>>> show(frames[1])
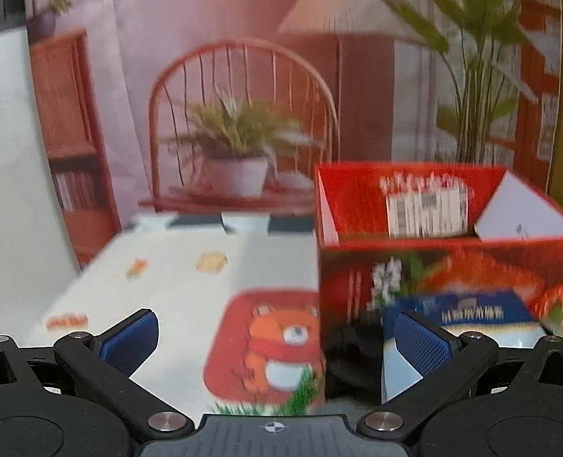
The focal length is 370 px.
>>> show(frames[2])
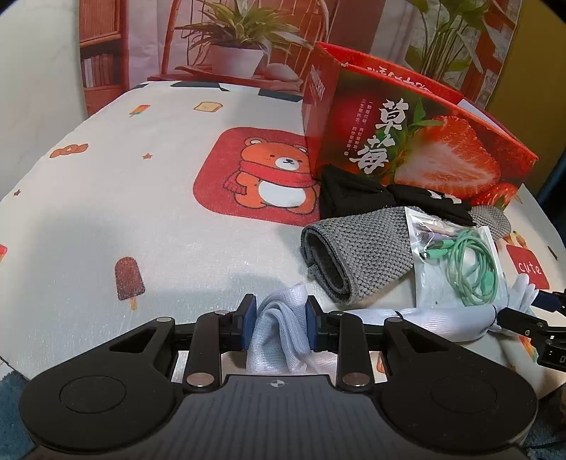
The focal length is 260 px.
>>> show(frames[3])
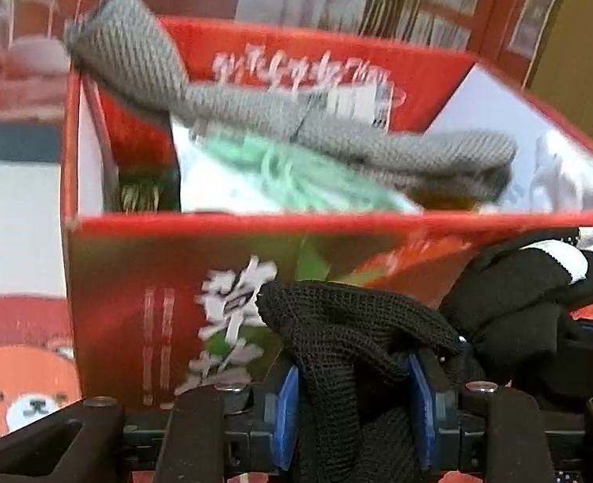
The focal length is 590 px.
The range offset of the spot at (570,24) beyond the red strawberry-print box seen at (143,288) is four hundred sixty-three millimetres.
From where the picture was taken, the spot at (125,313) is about one hundred ninety-six millimetres away.
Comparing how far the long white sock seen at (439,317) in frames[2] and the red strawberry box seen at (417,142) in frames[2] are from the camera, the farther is the red strawberry box.
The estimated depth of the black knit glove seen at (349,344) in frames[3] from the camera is one hundred thirty-seven millimetres.
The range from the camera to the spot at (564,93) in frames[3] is seven hundred three millimetres.
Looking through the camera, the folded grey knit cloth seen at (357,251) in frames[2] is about one hundred seventy-five millimetres away.
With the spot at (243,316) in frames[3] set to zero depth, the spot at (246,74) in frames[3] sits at one hundred seventy millimetres.
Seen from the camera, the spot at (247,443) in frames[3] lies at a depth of ninety-eight millimetres.
